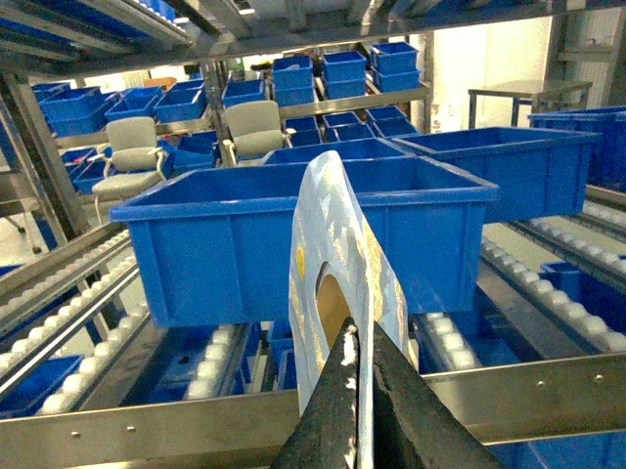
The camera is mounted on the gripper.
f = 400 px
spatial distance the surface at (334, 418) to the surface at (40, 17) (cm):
93
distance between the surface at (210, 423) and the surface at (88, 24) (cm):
86
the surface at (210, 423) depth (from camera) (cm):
39
